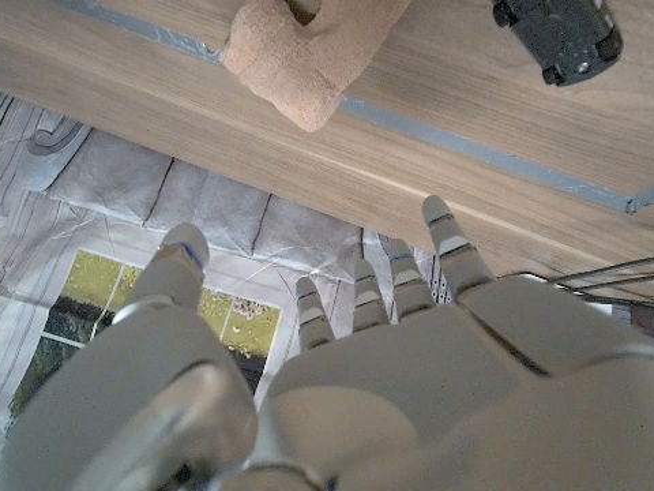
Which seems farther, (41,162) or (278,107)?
(41,162)

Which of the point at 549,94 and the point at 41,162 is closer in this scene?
the point at 549,94

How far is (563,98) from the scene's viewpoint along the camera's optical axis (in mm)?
201

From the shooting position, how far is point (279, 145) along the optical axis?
0.373 metres

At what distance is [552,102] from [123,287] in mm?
566

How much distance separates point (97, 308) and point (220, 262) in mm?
196

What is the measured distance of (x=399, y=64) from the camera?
0.218m

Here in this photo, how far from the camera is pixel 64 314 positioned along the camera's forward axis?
462 millimetres

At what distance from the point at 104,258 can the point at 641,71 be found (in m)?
0.629

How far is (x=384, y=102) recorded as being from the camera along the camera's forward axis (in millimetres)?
254

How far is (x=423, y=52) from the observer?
204 millimetres

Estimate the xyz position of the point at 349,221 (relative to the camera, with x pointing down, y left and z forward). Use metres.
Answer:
(-0.037, -0.038, 0.520)

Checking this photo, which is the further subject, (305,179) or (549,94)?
(305,179)

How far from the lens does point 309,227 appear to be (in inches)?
20.26

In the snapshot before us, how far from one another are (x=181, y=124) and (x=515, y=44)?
38.3 cm

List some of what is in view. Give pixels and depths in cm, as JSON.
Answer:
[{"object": "dark toy car", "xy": [562, 33], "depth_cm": 14.9}]

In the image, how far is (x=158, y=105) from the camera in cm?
38.2

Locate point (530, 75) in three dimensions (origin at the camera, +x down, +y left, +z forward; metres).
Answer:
(-0.099, -0.129, 0.195)
